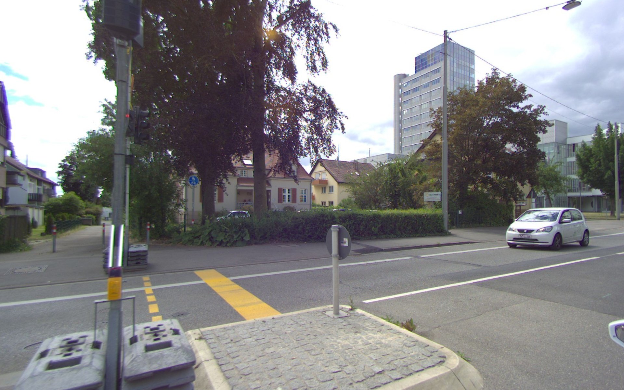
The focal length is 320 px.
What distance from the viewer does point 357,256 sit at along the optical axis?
956 cm

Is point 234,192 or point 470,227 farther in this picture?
point 234,192

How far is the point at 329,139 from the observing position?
61.5 ft

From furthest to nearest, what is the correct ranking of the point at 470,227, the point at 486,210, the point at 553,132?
the point at 553,132
the point at 486,210
the point at 470,227

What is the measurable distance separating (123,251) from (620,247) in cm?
1522

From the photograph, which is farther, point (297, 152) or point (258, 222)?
point (297, 152)

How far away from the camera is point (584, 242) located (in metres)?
12.7

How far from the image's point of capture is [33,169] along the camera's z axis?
53177 mm

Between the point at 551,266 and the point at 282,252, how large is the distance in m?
7.12

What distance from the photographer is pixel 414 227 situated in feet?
51.8

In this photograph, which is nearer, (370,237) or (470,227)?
(370,237)

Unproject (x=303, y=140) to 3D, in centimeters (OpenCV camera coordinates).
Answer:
(-66, -319, 1865)

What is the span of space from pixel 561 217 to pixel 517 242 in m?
1.69

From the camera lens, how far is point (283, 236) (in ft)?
42.2

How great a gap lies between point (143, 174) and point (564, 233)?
16873 millimetres

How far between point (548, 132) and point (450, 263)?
76660 mm

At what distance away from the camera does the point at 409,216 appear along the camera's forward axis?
15.4 m

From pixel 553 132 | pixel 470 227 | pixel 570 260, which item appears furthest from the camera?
pixel 553 132

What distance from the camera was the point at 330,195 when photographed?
2337 inches

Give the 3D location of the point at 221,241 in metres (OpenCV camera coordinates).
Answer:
(-3.52, 1.62, 12.19)

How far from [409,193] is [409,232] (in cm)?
1663

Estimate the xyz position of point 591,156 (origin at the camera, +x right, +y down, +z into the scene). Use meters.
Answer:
(33.89, -4.79, 39.09)

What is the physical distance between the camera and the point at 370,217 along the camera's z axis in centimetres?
1421
